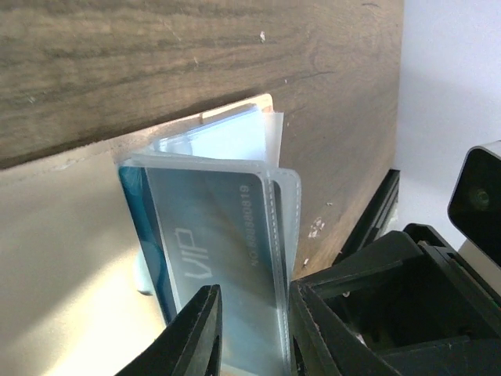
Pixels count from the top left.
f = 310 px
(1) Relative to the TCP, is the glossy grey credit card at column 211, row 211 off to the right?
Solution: no
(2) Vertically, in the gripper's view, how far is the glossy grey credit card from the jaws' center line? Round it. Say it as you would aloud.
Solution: up one inch
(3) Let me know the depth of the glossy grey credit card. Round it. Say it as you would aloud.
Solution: four inches
